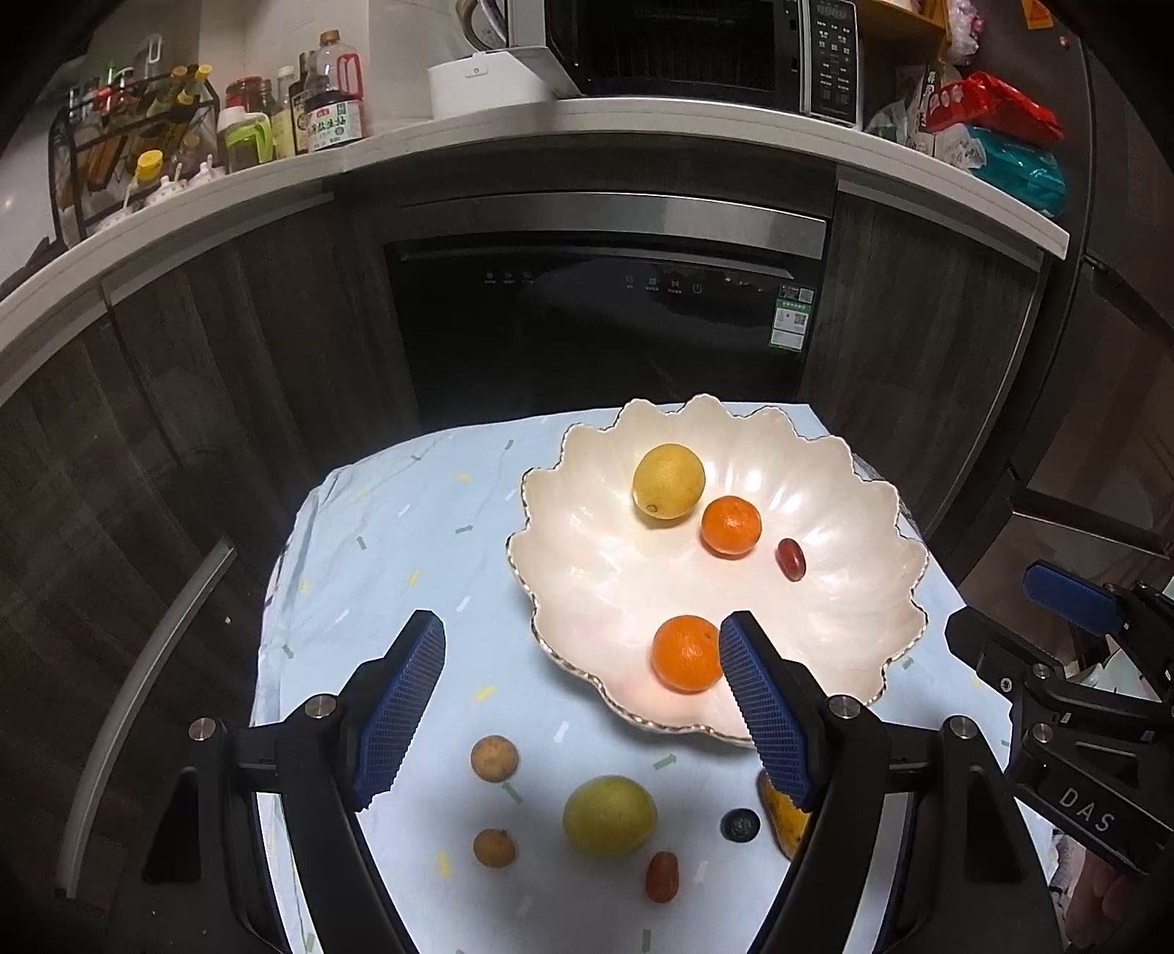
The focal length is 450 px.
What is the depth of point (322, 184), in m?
0.416
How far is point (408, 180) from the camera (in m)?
0.448
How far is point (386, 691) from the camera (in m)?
0.078
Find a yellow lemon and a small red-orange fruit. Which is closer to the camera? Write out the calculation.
Yellow lemon: at (668, 481), depth ≈ 32.0 cm
Small red-orange fruit: at (662, 875), depth ≈ 16.6 cm
Depths: 16.6 < 32.0
Closer: small red-orange fruit
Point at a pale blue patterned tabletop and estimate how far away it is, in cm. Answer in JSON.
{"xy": [412, 529], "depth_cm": 35.6}
